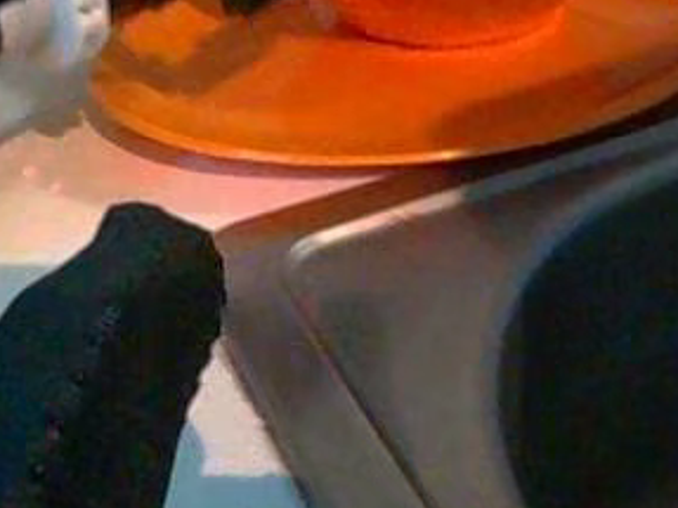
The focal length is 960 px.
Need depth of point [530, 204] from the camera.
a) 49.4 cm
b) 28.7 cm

b) 28.7 cm

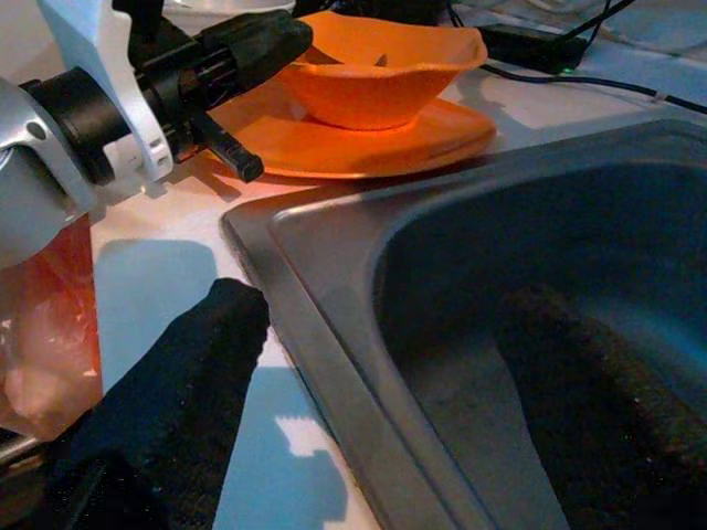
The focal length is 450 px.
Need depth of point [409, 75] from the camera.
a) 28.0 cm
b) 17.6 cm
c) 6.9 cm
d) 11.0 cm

a) 28.0 cm

